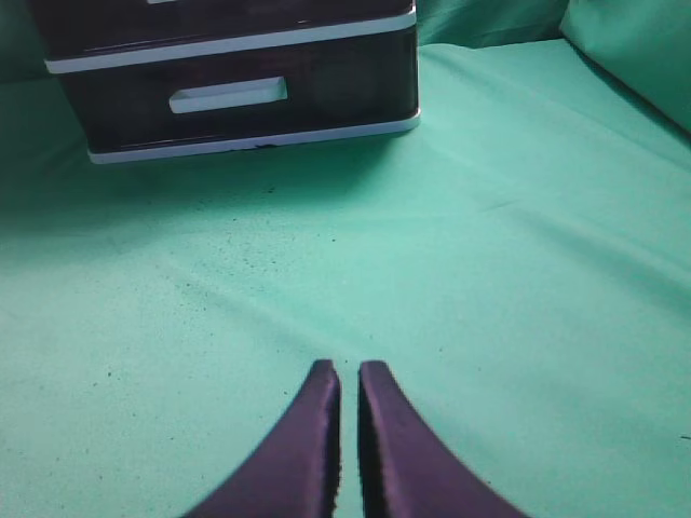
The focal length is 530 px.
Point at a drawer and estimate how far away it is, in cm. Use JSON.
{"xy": [351, 81], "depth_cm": 46.7}
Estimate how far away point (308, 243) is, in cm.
37.3
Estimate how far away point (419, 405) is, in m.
0.257
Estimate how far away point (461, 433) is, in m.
0.243
